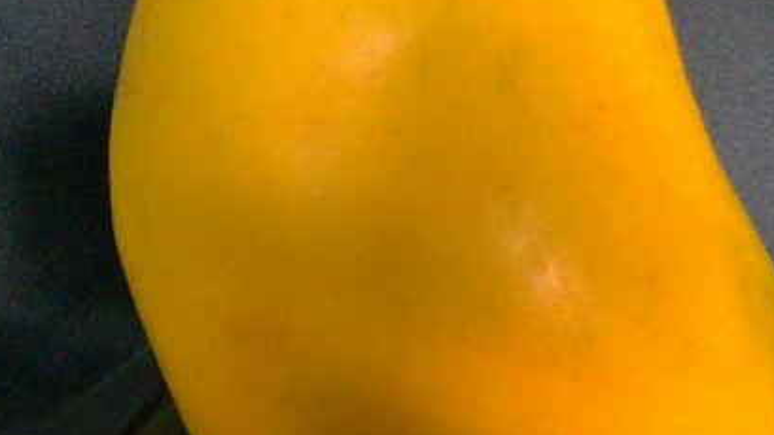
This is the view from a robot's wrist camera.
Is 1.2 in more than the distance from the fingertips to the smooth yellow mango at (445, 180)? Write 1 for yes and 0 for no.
0
